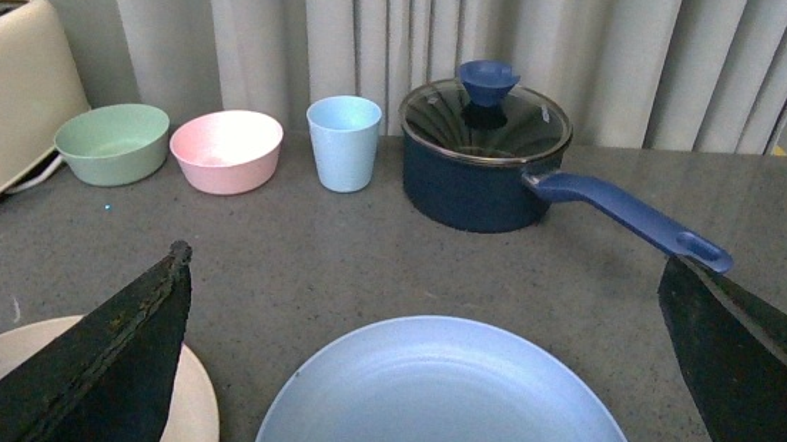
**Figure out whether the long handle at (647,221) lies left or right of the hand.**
Right, as far as I can tell.

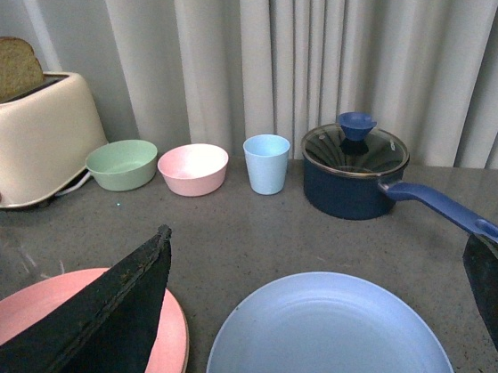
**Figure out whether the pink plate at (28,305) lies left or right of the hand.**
Left, as far as I can tell.

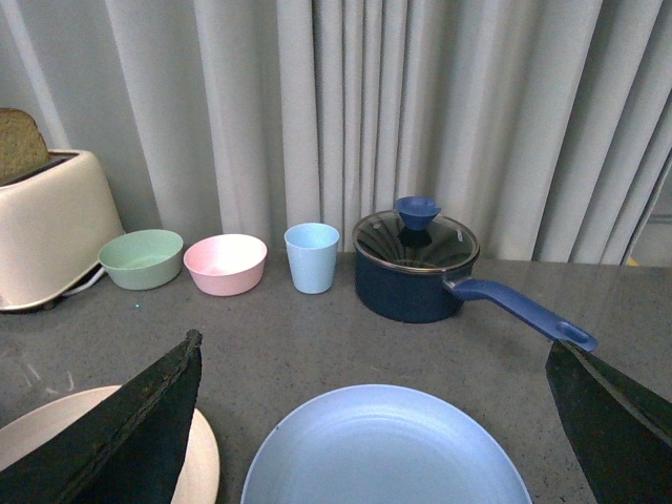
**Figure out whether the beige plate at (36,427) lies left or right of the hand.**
Left, as far as I can tell.

